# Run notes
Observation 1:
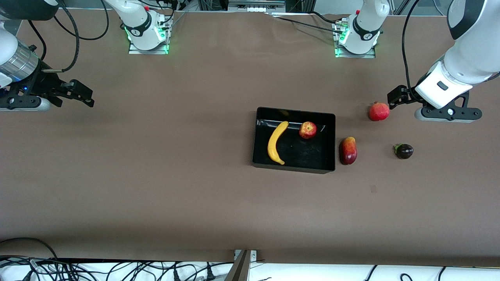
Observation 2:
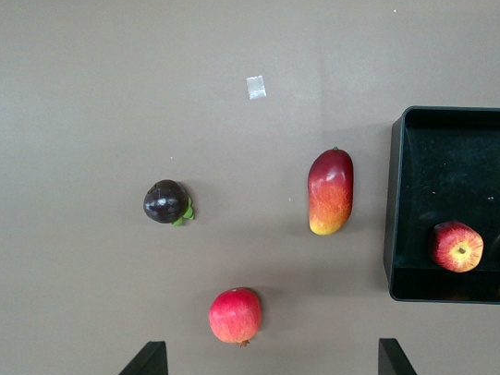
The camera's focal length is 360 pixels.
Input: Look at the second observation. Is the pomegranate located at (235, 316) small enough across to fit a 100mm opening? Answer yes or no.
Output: Yes.
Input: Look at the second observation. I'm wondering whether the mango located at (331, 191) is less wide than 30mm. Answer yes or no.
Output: No.
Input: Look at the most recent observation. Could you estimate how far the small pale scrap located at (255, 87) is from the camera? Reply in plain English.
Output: The small pale scrap located at (255, 87) sits 507mm from the camera.
